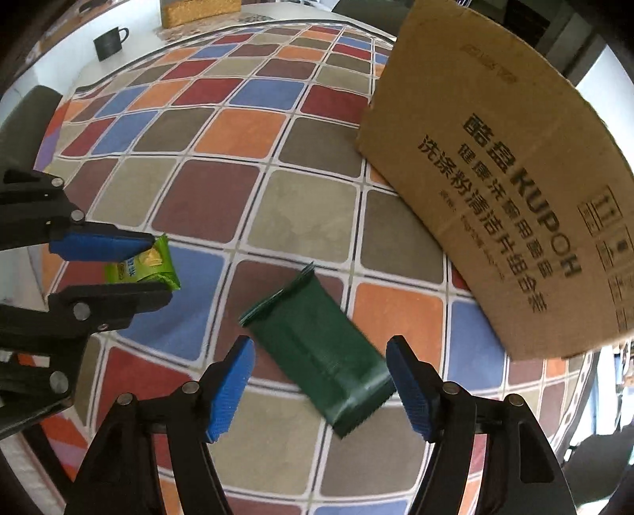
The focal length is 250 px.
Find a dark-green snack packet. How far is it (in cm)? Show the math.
Position in the image: (300, 326)
Edge pixels: (289, 378), (356, 327)
Apparent size = sqrt((356 - 289)^2 + (378 - 327)^2) = 84 px
Actual size: about 4.6 cm
Depth = focal length * actual size / apparent size = 250 * 4.6 / 84 = 13.7 cm
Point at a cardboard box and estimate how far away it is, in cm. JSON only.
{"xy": [507, 165], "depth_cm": 8.8}
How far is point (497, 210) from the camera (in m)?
0.108
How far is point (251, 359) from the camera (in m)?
0.107
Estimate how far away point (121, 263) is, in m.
0.092
